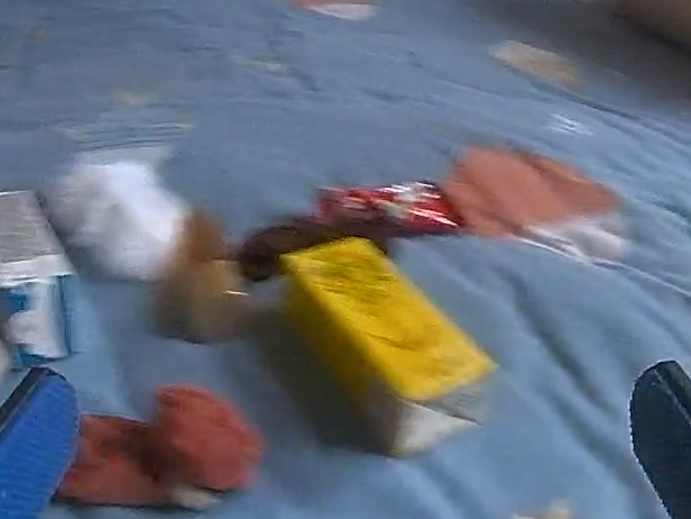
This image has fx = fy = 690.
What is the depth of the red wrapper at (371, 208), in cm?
49.7
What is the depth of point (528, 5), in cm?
111.0
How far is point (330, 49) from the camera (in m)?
0.836
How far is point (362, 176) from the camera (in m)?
0.545
